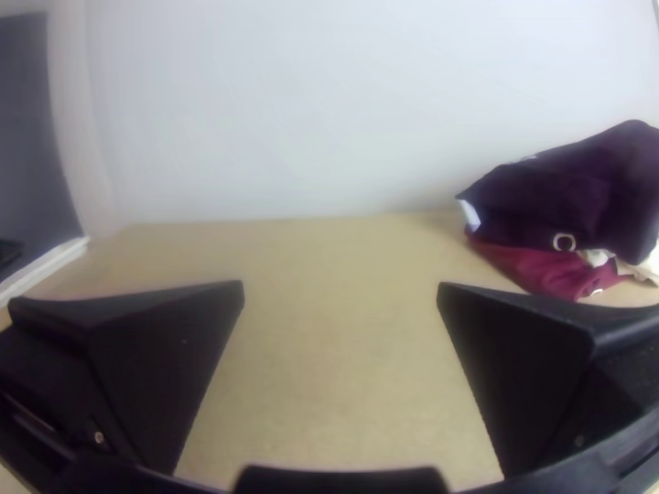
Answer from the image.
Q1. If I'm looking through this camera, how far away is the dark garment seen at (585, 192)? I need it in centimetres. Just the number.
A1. 23

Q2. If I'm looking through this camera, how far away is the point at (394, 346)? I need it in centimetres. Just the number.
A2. 28

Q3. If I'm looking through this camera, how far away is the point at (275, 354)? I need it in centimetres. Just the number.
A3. 30

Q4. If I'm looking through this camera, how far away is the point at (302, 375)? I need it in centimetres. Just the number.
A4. 27

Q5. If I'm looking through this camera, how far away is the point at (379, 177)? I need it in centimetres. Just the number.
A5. 67

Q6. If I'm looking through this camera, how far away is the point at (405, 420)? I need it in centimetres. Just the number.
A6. 20

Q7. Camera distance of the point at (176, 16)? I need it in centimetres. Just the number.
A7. 62

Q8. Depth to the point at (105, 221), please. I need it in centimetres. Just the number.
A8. 119

